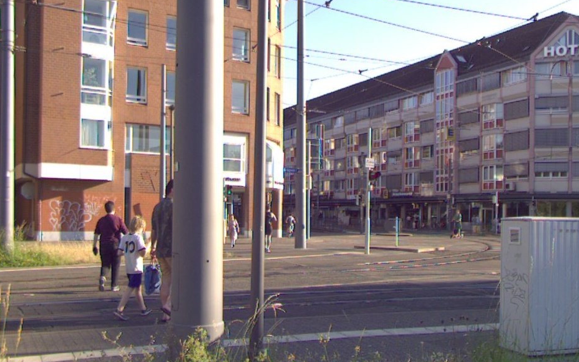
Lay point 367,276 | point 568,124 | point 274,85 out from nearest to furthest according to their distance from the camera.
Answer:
point 367,276 → point 274,85 → point 568,124

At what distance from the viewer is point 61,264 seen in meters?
15.4

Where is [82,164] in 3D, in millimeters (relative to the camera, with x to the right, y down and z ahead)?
(-11311, -845, 33223)

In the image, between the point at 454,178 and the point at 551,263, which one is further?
the point at 454,178

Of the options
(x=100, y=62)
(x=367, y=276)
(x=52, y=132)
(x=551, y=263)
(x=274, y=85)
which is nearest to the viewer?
(x=551, y=263)

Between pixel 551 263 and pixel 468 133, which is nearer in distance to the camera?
pixel 551 263

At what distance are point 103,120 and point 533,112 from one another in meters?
41.8

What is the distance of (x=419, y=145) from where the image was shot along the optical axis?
74479 millimetres

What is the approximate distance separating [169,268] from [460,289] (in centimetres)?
805

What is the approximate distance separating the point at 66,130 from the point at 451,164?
46.1 meters

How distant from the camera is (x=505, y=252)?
5.20 metres

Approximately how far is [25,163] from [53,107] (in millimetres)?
3319

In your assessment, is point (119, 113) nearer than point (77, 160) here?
No

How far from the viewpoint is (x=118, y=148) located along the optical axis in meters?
35.3

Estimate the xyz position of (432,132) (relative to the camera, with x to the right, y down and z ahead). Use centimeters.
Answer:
(1633, -539, 7114)

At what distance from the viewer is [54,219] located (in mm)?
33335

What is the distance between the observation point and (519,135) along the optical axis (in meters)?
60.2

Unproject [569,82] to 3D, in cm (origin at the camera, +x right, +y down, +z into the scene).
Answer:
(2605, -884, 5813)

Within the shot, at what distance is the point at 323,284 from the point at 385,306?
2968 mm

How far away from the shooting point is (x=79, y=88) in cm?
3389

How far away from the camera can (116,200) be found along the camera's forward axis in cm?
3513

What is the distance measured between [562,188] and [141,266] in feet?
185

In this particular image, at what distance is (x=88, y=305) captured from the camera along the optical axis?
8913 mm
